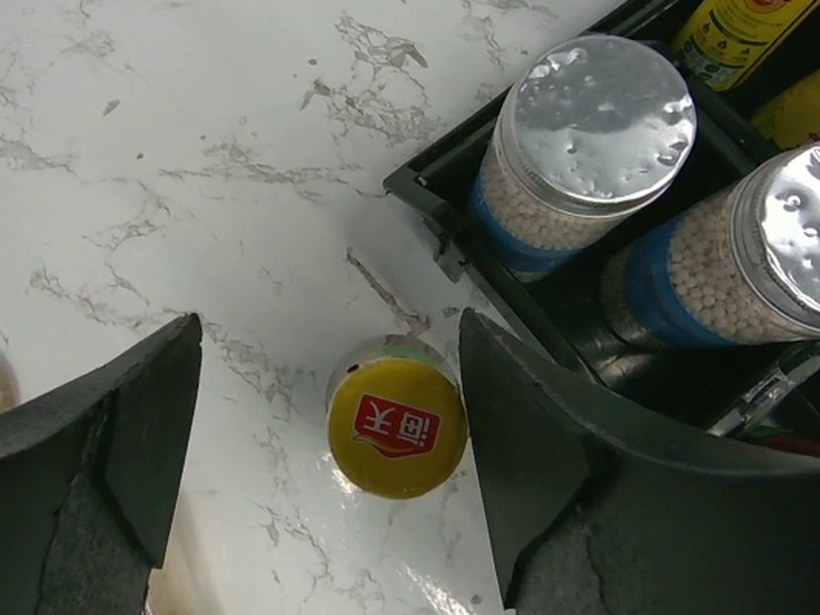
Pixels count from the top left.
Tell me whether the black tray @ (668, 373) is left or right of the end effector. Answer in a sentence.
Compared with the jaws, the black tray is off to the right.

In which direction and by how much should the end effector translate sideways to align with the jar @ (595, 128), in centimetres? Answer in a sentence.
For the fingers to line up with the jar @ (595, 128), the hand should shift 8.2 centimeters right.

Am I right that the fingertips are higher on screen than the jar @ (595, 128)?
No.

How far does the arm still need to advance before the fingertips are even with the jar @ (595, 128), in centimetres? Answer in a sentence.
The axial distance from the jaws to the jar @ (595, 128) is 6.7 centimeters.

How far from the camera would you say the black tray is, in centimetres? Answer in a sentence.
Relative to the camera, the black tray sits at a depth of 31.3 centimeters.

